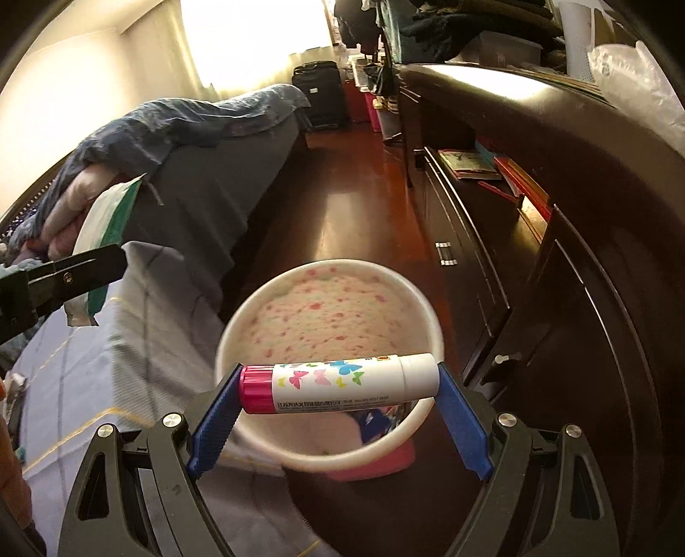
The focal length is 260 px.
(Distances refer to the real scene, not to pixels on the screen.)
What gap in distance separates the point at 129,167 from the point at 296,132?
1459mm

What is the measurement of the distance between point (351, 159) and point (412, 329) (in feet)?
5.31

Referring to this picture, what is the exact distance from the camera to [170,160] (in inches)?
20.63

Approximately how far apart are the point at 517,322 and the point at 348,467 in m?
0.24

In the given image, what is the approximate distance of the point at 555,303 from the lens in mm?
174

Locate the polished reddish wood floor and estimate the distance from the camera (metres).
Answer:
[360, 202], 1.216 metres

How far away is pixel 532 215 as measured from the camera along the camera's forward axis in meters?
0.37

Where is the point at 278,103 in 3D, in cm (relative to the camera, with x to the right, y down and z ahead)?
(-33.8, -107.4, 116.5)

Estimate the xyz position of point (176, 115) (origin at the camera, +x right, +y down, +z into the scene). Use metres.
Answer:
(-0.452, -0.500, 0.499)

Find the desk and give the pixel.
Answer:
[99,343]

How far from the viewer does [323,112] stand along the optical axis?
6.799ft

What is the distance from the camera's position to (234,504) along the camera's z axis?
20.6 centimetres

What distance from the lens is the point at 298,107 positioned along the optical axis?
1464 millimetres

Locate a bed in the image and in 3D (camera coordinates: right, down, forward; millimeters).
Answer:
[206, 142], at (-419, -482, 652)

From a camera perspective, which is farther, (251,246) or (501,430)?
(251,246)

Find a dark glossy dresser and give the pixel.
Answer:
(578, 223)

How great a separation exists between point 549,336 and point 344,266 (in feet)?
0.77

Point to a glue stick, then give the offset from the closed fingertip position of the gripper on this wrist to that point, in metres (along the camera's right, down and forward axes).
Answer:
(338,386), offset (-0.001, 0.001, -0.028)

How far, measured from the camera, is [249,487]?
0.26m

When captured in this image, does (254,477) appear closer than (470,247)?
Yes

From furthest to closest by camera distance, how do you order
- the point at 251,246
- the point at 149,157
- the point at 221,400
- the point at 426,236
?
the point at 251,246 → the point at 426,236 → the point at 149,157 → the point at 221,400

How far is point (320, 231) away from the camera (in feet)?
3.63
